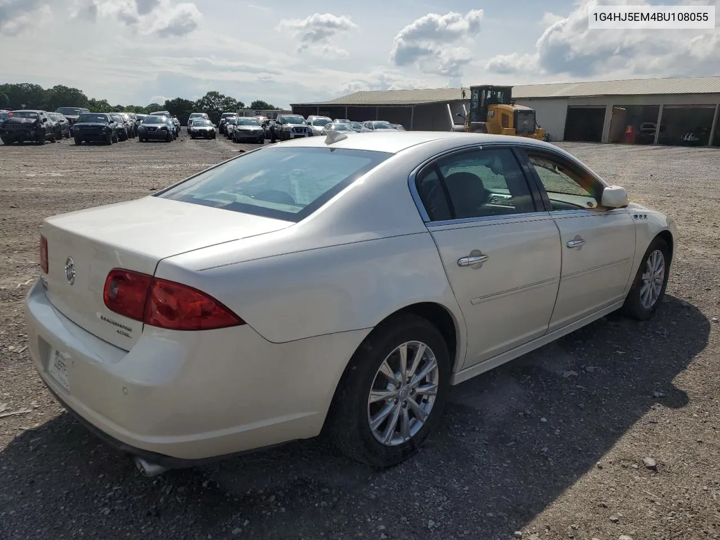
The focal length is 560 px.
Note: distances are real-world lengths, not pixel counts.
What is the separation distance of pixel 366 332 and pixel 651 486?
1.62 meters

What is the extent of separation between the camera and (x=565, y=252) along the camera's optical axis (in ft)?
11.8

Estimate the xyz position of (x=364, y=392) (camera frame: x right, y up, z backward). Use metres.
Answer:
(0.02, -0.56, -2.56)

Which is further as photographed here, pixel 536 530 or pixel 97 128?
pixel 97 128

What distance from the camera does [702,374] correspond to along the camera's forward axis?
12.8ft

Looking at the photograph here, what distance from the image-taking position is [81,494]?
8.30 feet

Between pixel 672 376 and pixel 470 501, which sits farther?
pixel 672 376

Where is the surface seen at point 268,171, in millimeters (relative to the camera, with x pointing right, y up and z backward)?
(-522, 561, -3199)

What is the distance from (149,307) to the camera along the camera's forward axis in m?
2.12

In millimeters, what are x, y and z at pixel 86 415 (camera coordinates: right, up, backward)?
(-1144, -608, -2340)

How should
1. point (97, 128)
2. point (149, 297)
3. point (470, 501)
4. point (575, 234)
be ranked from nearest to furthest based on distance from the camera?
point (149, 297)
point (470, 501)
point (575, 234)
point (97, 128)

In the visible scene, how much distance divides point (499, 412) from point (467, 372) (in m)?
0.42

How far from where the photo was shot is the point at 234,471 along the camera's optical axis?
108 inches

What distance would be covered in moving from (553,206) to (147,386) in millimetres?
2778

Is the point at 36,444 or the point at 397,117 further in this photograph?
the point at 397,117

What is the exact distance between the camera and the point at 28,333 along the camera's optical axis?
110 inches

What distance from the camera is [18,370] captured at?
11.9 feet

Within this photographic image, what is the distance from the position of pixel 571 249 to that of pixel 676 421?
3.91 ft

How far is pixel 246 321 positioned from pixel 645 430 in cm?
245

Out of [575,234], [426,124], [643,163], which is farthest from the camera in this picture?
[426,124]

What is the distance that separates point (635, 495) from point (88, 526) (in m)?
2.47

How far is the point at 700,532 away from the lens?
244 centimetres

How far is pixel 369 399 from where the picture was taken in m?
2.63
